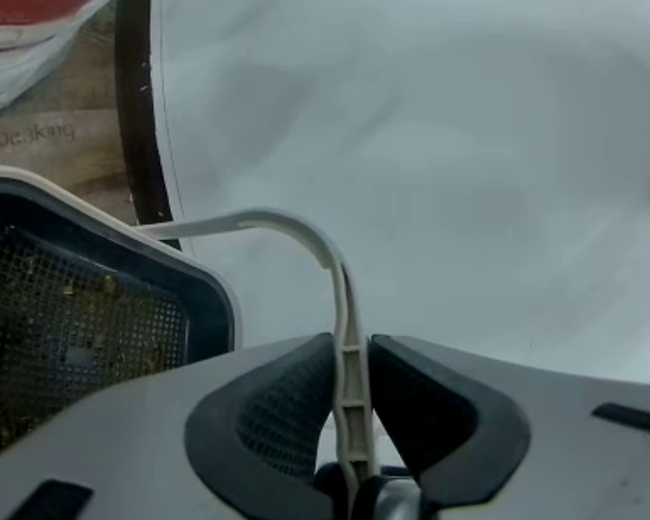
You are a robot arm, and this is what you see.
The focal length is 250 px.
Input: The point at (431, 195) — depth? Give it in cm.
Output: The point at (431, 195) sits about 28.4cm away.
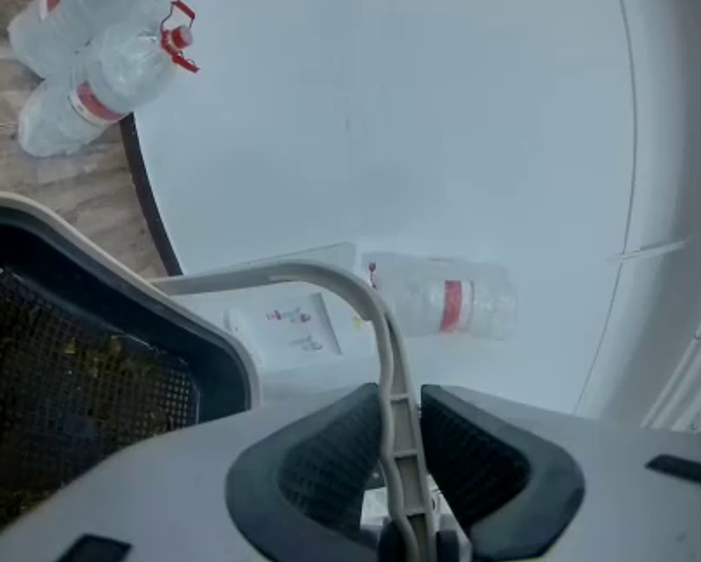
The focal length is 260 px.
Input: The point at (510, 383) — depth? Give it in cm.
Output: The point at (510, 383) sits about 131.9cm away.
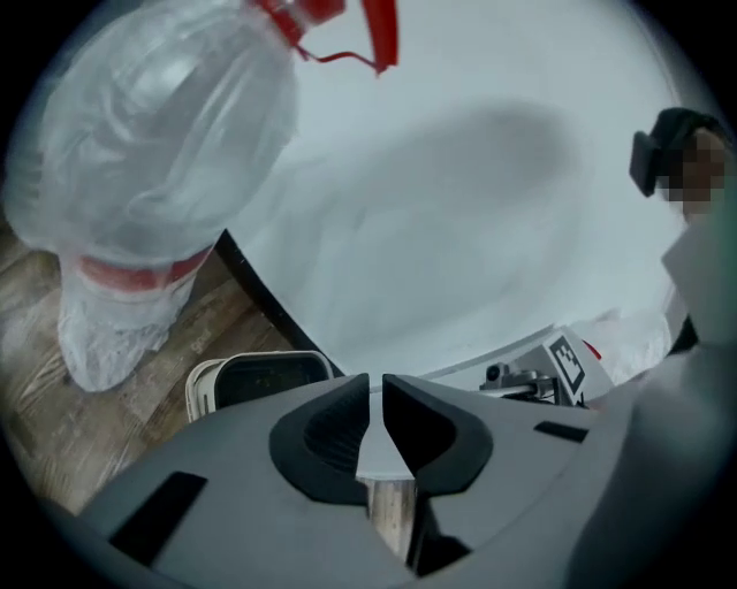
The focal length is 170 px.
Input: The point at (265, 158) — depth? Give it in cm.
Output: The point at (265, 158) sits about 28.7cm away.
